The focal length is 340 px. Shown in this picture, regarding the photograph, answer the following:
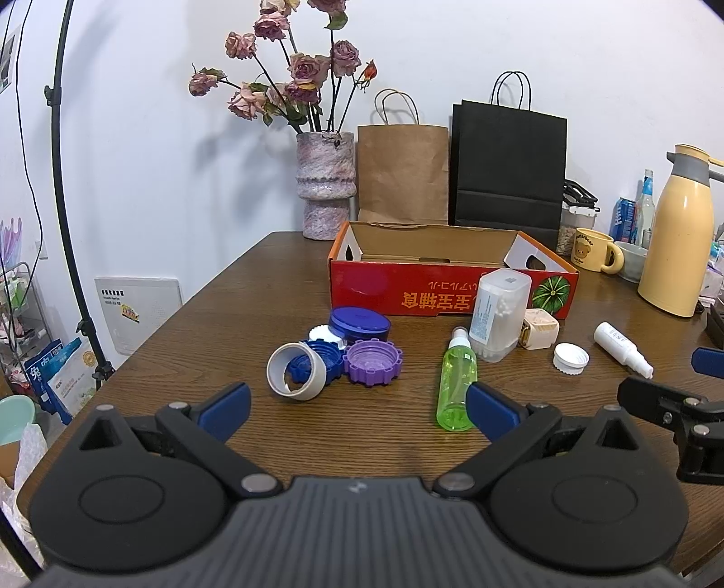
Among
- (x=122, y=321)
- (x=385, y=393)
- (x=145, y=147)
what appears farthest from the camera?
(x=122, y=321)

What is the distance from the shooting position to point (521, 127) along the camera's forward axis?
59.0 cm

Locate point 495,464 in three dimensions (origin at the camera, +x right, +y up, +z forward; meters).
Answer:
(0.030, -0.036, 0.065)

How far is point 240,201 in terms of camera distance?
32.58 inches

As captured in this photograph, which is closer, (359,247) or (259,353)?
(259,353)

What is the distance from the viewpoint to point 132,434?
68 millimetres

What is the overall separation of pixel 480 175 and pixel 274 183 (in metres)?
0.50

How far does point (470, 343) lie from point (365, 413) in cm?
13.9

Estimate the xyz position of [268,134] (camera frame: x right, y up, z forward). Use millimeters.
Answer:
(-227, 416, 746)

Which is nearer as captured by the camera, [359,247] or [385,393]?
[385,393]

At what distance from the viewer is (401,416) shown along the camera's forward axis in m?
0.26

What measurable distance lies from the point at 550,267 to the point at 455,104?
17.57 inches

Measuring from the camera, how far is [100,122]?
2.396ft

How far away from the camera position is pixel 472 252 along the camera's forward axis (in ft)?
1.97

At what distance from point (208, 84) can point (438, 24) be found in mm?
547

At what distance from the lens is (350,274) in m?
0.39

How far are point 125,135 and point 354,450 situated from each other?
1078mm

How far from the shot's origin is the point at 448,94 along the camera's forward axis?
667mm

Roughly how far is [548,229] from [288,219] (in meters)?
0.64

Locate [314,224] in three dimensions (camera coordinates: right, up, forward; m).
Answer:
(-0.100, 0.171, 0.725)

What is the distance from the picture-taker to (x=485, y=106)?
0.59 metres

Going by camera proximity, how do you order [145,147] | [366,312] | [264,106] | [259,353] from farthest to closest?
[145,147]
[264,106]
[366,312]
[259,353]

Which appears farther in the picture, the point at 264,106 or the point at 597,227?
the point at 597,227
